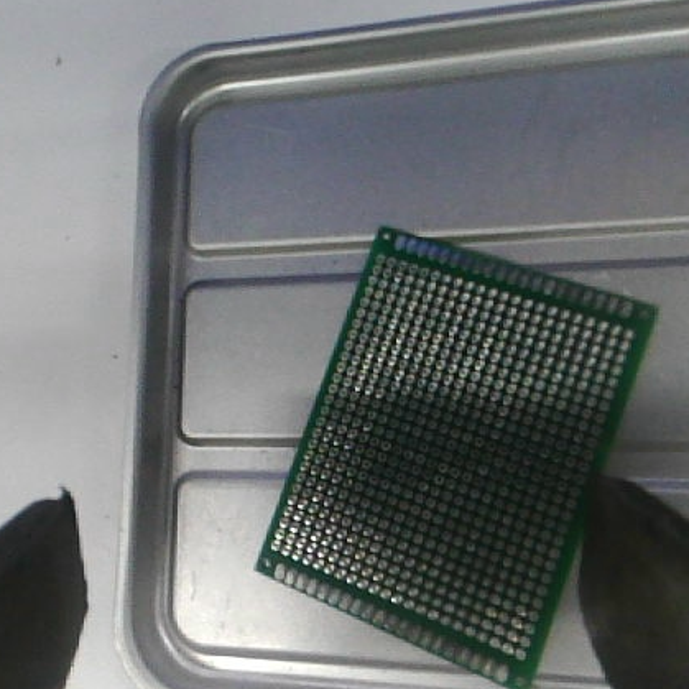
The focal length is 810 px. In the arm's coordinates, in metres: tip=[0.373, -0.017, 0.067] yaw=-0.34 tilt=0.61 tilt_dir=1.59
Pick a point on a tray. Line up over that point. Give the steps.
Tray: pixel (640, 145)
Where the gripper would land: (397, 534)
Error right in the image ~ 0.055 m
Error up in the image ~ 0.080 m
Image right, in the arm's axes = (cos(yaw), sin(yaw)) = (cos(-0.34), sin(-0.34)) = (0.943, -0.333)
Image up, in the arm's axes = (-sin(yaw), cos(yaw)) = (0.333, 0.943)
Move = error right * image right + error up * image up = 0.055 * (0.943, -0.333) + 0.080 * (0.333, 0.943) = (0.079, 0.057) m
New position = tip + move = (0.373, -0.017) + (0.079, 0.057) = (0.452, 0.040) m
Distance to move = sqrt(0.079**2 + 0.057**2) = 0.097 m
Lined up before the move (within 0.02 m)? 0.097 >= 0.02, so no
